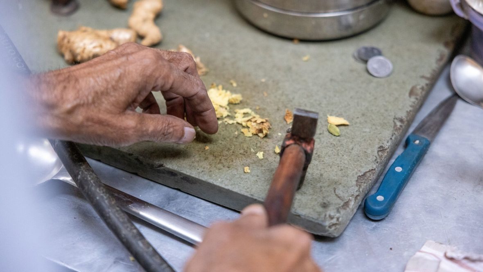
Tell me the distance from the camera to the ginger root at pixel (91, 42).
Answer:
Somewhere near 83.4 centimeters.
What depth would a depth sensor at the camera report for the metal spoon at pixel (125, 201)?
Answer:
Somewhere near 66.9 centimeters.
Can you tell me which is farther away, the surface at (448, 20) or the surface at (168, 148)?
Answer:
The surface at (448, 20) sits farther back.
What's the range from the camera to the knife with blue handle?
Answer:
Around 70.3 centimeters.
